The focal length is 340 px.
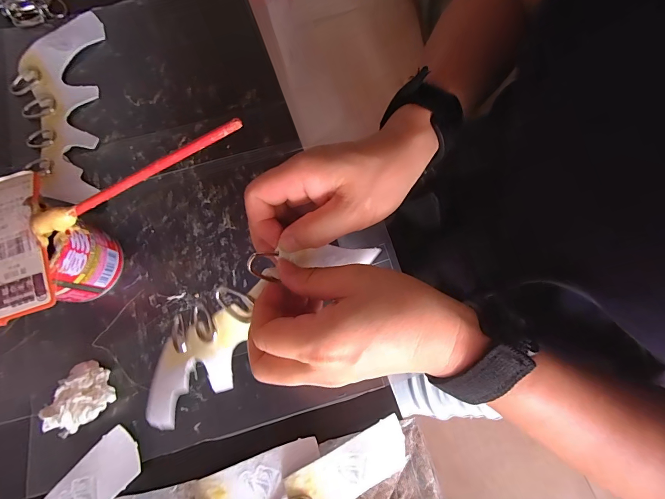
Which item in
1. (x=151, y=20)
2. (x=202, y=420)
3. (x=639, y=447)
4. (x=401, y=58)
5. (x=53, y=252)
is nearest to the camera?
(x=639, y=447)

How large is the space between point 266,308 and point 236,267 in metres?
0.106

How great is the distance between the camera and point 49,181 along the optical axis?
305 millimetres

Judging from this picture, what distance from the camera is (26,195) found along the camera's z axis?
23.3 centimetres

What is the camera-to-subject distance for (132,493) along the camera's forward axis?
251 mm

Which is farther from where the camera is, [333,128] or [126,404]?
[333,128]

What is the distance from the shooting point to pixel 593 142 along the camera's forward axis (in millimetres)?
247

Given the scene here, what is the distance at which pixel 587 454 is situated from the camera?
7.41 inches

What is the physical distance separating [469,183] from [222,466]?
0.289 metres

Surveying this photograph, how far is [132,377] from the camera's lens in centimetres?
27.2

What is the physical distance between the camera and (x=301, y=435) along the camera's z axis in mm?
261

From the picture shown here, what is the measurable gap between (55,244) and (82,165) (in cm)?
12.3

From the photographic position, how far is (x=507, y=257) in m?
0.266

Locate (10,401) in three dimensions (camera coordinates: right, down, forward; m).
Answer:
(-0.254, 0.119, 0.269)

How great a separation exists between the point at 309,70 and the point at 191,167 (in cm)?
114.9

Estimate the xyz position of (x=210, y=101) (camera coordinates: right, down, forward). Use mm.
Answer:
(-119, -145, 334)

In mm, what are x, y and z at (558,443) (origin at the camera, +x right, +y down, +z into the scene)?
(126, 108, 190)

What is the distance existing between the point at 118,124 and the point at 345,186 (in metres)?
0.260

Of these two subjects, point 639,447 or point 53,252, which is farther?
point 53,252

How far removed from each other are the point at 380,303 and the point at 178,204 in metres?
0.221

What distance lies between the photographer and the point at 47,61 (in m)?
0.338

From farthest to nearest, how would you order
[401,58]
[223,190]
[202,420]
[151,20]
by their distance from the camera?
[401,58] → [151,20] → [223,190] → [202,420]

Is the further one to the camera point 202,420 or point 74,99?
point 74,99
